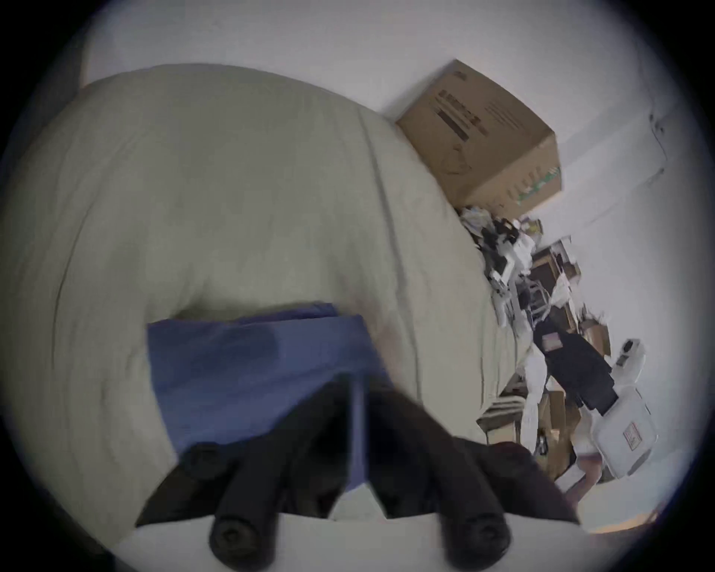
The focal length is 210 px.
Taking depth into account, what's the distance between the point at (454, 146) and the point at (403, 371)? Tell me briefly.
Best guess: 32.4 inches.
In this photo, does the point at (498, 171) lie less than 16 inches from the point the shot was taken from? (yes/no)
no
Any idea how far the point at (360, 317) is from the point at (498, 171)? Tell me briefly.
They're about 27.4 inches apart.
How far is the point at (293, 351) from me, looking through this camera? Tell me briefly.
About 6.7 inches.
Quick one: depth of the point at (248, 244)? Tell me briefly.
Maybe 8.6 inches.
